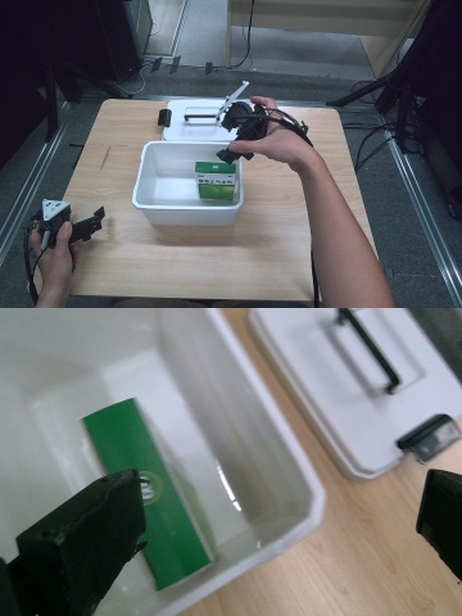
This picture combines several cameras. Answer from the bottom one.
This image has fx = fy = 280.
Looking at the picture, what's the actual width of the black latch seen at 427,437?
Around 33mm.
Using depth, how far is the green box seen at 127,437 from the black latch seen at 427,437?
Around 287mm.
